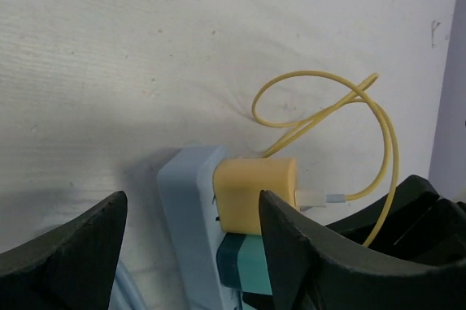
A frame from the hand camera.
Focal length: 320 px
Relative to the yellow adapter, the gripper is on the left.
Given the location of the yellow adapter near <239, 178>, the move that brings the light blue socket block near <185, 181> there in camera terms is 1.2 inches to the right, 0.1 inches up and 0.1 inches forward.
